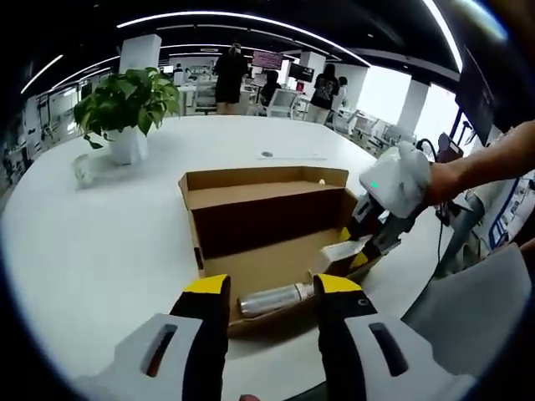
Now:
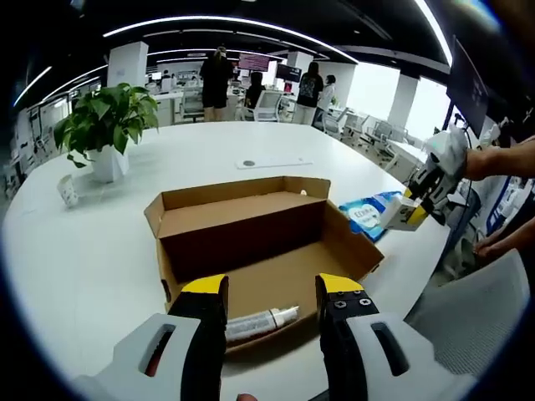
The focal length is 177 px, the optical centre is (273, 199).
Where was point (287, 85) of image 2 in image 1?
[300, 85]
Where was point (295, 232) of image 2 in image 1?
[315, 216]
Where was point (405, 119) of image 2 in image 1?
[415, 125]
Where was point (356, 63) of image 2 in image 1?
[368, 67]
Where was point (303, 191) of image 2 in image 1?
[321, 180]
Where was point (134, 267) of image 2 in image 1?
[153, 244]
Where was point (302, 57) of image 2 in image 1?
[314, 57]
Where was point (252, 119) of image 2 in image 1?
[266, 115]
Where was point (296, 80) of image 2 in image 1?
[308, 80]
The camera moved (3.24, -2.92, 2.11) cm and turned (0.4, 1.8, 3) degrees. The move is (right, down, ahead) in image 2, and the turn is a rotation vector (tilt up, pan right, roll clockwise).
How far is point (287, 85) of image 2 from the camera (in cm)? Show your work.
Match in image 1: (300, 85)
Lens distortion: too large to triangulate
Estimated depth ≈ 348.6 cm
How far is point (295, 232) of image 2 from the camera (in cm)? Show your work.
Match in image 1: (315, 216)
Lens distortion: small
With the camera's turn undone = (315, 216) rotated by (-0.4, -1.8, -3) degrees = (310, 215)
Disparity in y = 215 - 232 = -17 px
Pixels from centre = 215 - 199 = 16 px
Depth = (focal length * move down - pixels from centre * move ahead) / disparity = (177 * (-2.92) - 16 * 2.11) / (-17) = (-516.84 - 33.76) / (-17) = -550.6 / (-17) = 32.4 cm
